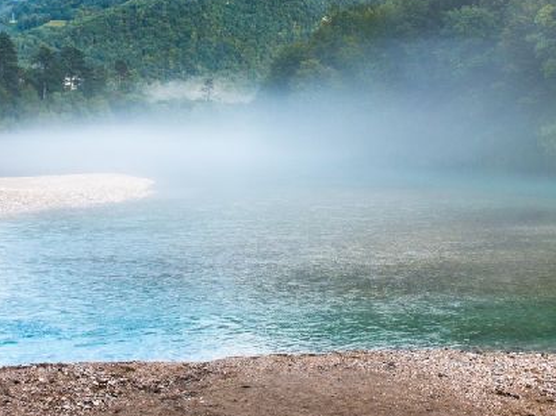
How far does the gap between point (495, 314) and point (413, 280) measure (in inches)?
200

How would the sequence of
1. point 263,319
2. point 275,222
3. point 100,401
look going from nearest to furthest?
point 100,401
point 263,319
point 275,222

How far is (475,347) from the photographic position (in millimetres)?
18056

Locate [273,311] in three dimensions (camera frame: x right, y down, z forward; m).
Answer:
(-0.03, 2.89, 22.39)

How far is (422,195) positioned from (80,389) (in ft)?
147

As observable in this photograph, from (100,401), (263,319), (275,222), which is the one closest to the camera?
(100,401)

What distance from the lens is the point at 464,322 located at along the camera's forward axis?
20505mm

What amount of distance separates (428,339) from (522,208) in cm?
3024

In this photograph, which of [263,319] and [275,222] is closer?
[263,319]

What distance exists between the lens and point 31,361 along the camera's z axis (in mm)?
17782

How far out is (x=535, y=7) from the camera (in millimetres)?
72714

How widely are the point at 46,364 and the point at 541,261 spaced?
19.0 m

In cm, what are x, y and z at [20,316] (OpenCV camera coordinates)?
(-682, 283, 2199)

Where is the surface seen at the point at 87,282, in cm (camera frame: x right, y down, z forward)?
(-608, 234, 2613)

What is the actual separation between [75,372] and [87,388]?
1.28 metres

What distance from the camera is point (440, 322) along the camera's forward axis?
20643 millimetres

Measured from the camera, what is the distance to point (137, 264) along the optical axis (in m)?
29.4

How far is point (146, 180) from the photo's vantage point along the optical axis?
67.2m

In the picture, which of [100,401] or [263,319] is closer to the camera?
[100,401]

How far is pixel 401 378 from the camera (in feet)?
49.3

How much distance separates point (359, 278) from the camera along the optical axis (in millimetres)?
26495

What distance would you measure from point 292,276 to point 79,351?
1010 centimetres
